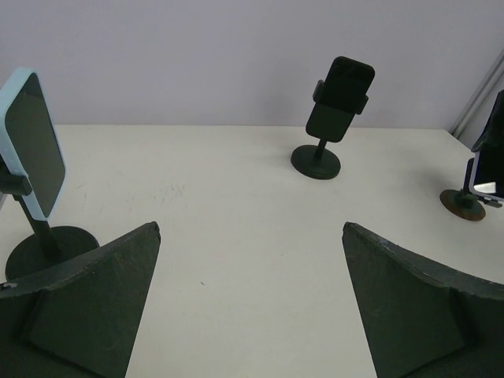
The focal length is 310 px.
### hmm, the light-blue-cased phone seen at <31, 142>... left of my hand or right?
Left.

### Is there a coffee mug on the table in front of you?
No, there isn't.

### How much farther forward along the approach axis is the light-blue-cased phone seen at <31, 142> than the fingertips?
About 0.131 m.

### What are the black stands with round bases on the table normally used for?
Holding phones upright.

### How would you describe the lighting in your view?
Dim but fairly even.

